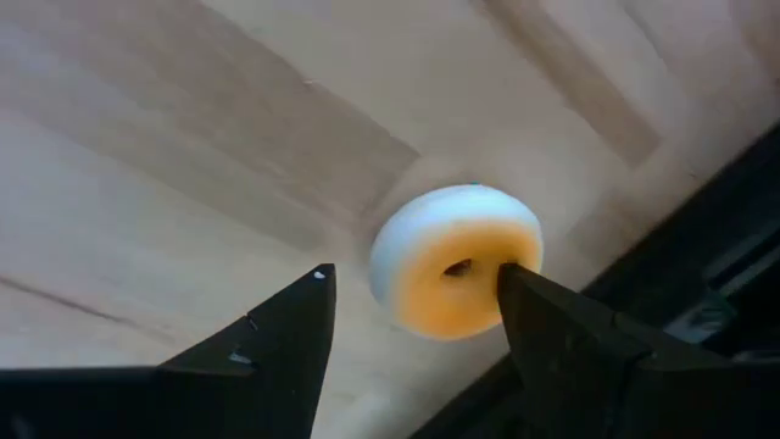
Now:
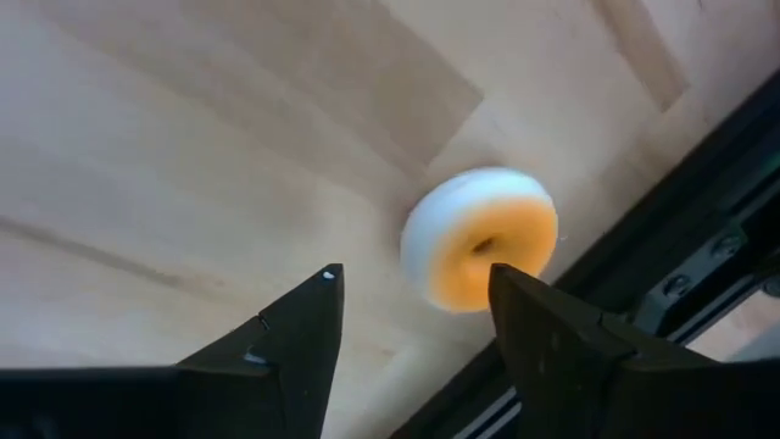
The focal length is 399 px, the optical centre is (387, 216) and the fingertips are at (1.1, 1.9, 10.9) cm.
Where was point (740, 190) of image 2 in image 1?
[726, 258]
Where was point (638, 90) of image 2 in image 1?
[600, 145]
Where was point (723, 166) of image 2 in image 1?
[709, 228]
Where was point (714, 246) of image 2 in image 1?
[694, 319]
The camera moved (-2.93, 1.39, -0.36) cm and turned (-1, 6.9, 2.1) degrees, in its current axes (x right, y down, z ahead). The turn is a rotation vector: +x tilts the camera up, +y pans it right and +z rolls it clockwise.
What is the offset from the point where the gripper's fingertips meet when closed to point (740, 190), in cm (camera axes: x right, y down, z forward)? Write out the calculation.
In image 1: (726, 258)
Lens distortion: small
Corrected for the turn = (726, 258) rotated by (1, -6.9, -2.1) degrees = (651, 237)
Parallax in x = 651 − 740 = -89 px
Pixels from centre = 651 − 387 = 264 px
Depth = (focal length × move right − pixels from centre × move ahead) ÷ parallax = (399 × (-2.93) − 264 × (-0.36)) ÷ (-89) = (-1169.07 − (-95.04)) ÷ (-89) = -1074.03 ÷ (-89) = 12.1 cm
Right of the camera ≈ 10.9 cm
Down from the camera ≈ -0.8 cm
From the fingertips = (right, down, depth) − fingertips = (10.9, -0.8, 12.1) − (1.1, 1.9, 10.9) = (9.8, -2.7, 1.2) cm
Is that point where the fingertips would close? no
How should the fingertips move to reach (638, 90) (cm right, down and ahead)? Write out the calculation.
In image 1: (600, 145)
Lens distortion: small
Corrected for the turn = (600, 145) rotated by (1, -6.9, -2.1) degrees = (540, 135)
Parallax in x = 540 − 638 = -98 px
Pixels from centre = 540 − 387 = 153 px
Depth = (focal length × move right − pixels from centre × move ahead) ÷ parallax = (399 × (-2.93) − 153 × (-0.36)) ÷ (-98) = (-1169.07 − (-55.08)) ÷ (-98) = -1113.99 ÷ (-98) = 11.4 cm
Right of the camera = (x − centre x) × depth ÷ focal length = (638 − 387) × 11.4 ÷ 399 = 7.2 cm
Down from the camera = (y − centre y) × depth ÷ focal length = (90 − 216) × 11.4 ÷ 399 = -3.6 cm
From the fingertips = (right, down, depth) − fingertips = (7.2, -3.6, 11.4) − (1.1, 1.9, 10.9) = (6.1, -5.5, 0.5) cm
Is that point where the fingertips would close? no
